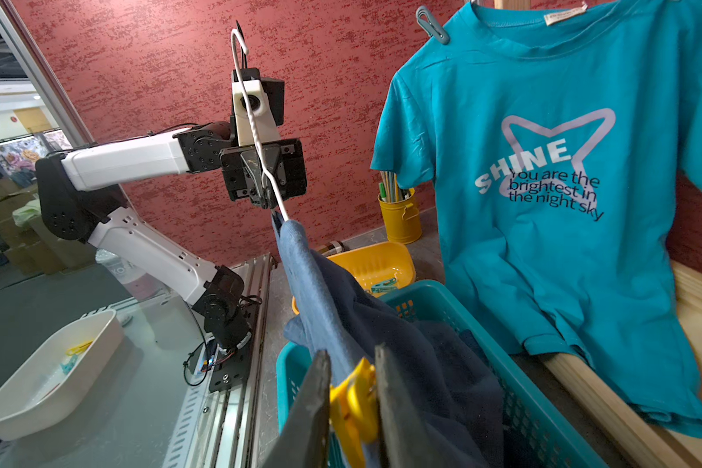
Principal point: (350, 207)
**Question:** What is the position of the grey-blue clothespin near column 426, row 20 expressed in the camera frame? Axes: x right, y down, z forward. Answer in centimetres.
**Answer:** (10.6, -23.6, 40.7)

